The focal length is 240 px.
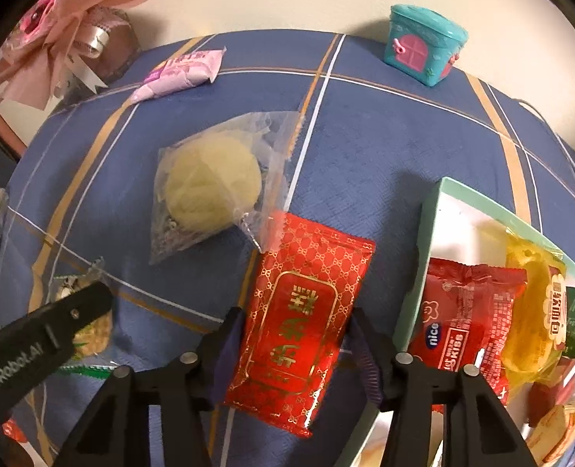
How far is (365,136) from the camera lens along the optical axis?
0.539ft

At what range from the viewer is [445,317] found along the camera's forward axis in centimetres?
8.6

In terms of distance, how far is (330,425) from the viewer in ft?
0.322

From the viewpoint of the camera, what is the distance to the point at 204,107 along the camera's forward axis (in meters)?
0.191

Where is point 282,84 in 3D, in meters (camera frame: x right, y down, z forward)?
(-0.006, -0.141, 0.194)

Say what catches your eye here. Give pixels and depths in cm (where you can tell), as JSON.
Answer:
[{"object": "mint green box", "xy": [429, 240], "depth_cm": 10.7}, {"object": "flower bouquet", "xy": [76, 35]}, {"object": "teal toy house", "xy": [425, 42]}, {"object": "pink packet", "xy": [181, 73], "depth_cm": 17.9}, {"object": "red packet", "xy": [467, 314], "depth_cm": 7.9}]

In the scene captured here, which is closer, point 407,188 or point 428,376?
point 428,376

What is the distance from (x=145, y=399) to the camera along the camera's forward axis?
5.5cm

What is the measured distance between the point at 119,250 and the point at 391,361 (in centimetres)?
18.1

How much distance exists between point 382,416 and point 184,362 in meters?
0.108

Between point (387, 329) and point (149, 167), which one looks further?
point (149, 167)

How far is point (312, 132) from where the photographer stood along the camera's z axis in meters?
0.168

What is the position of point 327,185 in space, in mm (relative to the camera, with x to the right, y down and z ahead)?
(26, -31, 150)

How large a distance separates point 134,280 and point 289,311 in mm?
109

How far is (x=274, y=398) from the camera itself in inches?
3.69

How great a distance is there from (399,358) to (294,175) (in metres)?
0.124

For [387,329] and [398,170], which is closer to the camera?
[387,329]

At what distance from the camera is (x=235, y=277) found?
0.438ft
